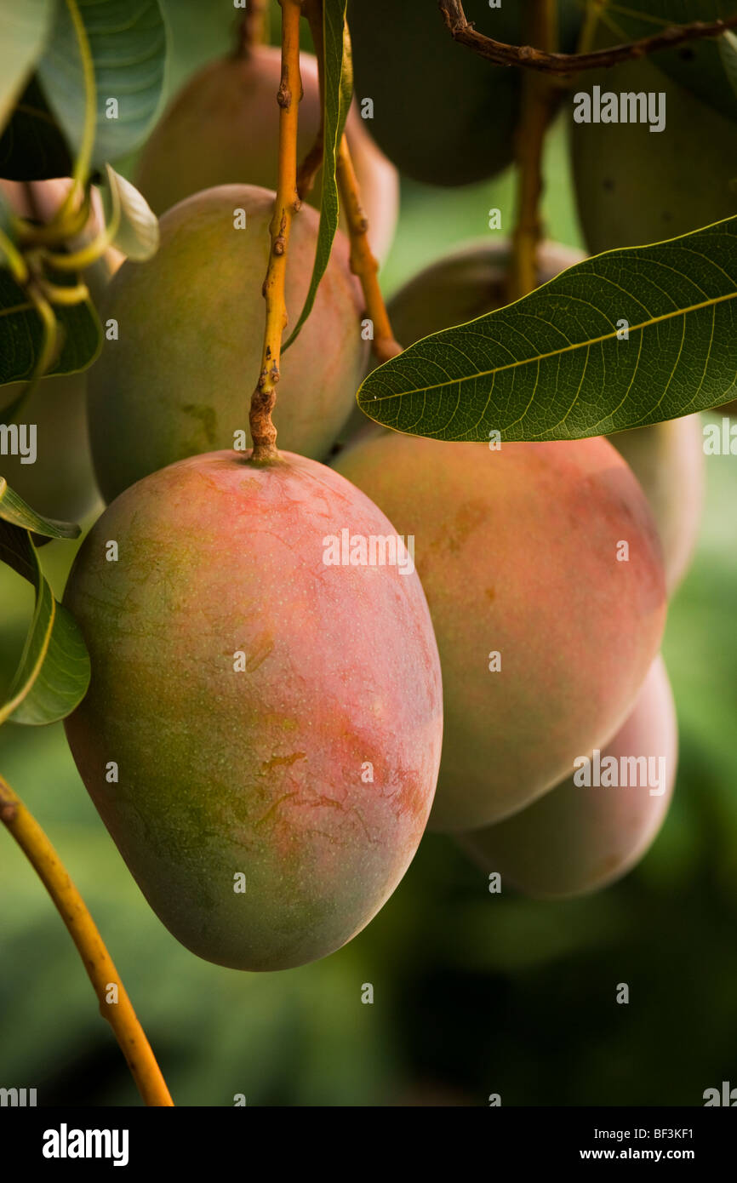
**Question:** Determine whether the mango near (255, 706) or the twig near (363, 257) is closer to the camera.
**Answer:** mango

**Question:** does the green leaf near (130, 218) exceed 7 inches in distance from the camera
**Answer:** Yes

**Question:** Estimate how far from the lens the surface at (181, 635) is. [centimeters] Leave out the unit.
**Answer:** 38.3

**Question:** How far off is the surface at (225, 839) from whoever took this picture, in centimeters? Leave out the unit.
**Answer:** 38.7

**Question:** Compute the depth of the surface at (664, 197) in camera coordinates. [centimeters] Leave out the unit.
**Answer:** 55.0

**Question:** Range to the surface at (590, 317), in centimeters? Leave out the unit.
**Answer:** 41.9

